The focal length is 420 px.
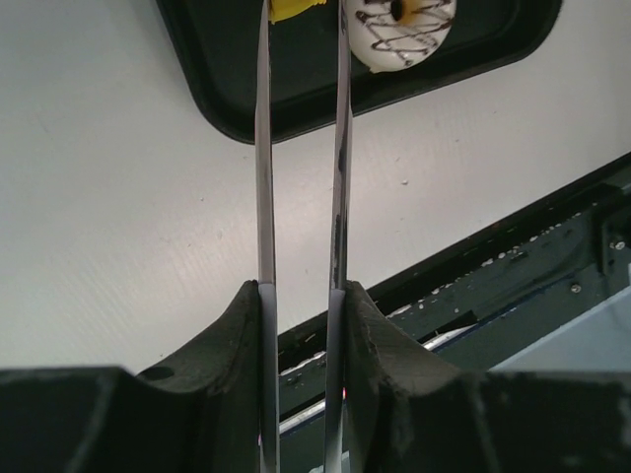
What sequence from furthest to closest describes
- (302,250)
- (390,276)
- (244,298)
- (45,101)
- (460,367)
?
(460,367)
(390,276)
(302,250)
(45,101)
(244,298)

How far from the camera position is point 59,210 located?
24.2 centimetres

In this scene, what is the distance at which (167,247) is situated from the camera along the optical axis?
0.890 ft

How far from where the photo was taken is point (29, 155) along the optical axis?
0.227 m

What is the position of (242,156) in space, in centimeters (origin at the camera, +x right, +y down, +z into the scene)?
(-4.6, -5.0, 26.5)

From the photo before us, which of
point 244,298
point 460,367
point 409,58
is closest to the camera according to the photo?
point 244,298

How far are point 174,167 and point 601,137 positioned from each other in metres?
0.344

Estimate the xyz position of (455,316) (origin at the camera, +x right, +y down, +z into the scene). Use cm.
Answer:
(12.4, 7.1, 37.7)

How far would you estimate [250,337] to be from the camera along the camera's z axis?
0.093 metres

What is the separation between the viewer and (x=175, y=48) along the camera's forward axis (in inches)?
8.29

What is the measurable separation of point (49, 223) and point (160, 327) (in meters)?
0.098

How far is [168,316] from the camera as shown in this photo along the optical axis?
0.950ft

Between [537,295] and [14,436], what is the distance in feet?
1.426

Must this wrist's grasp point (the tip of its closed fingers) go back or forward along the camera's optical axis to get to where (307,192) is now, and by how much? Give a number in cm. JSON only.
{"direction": "forward", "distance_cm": 13.9}

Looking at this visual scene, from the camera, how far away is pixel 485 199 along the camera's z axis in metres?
0.341

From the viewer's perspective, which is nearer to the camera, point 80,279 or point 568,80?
point 80,279

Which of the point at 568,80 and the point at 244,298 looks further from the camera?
the point at 568,80

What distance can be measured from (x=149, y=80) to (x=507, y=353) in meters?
0.390

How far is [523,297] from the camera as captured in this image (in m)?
0.396

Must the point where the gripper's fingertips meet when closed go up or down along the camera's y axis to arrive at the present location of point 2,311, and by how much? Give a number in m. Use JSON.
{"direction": "down", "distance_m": 0.028}

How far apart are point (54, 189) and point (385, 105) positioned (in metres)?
0.198

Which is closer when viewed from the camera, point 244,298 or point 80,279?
point 244,298

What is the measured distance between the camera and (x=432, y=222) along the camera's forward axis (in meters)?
0.332

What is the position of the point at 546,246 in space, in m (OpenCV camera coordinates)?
(0.207, 0.009, 0.380)

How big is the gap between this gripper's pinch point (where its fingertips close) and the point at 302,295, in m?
0.171

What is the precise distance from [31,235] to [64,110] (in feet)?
0.247

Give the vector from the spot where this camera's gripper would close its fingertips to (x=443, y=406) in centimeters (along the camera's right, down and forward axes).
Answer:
(1.6, -0.2, -10.9)
